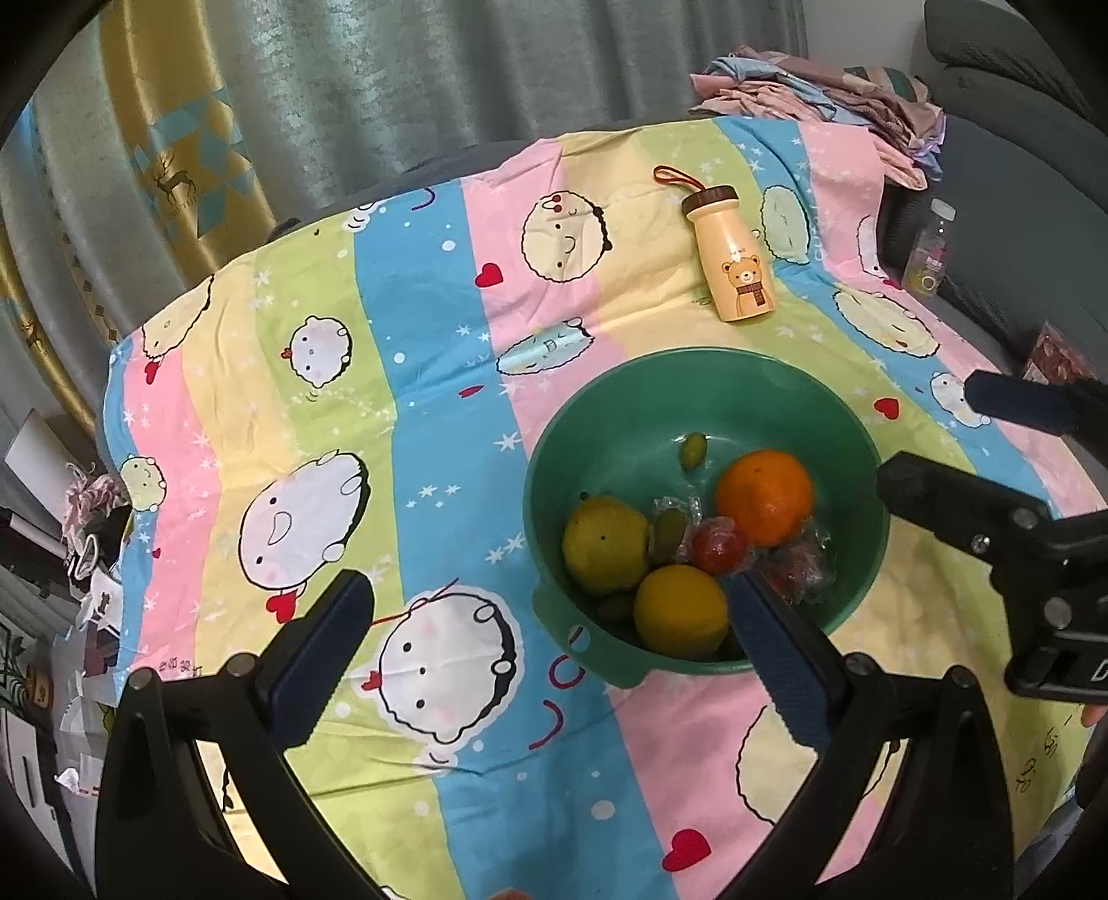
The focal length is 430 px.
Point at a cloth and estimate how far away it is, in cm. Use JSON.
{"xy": [575, 786], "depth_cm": 18.3}
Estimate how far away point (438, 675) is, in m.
0.241
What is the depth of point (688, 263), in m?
0.428
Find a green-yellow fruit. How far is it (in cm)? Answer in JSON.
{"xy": [606, 536], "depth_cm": 23.0}
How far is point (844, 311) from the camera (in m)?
0.408
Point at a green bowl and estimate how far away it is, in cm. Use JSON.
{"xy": [617, 435], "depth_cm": 29.7}
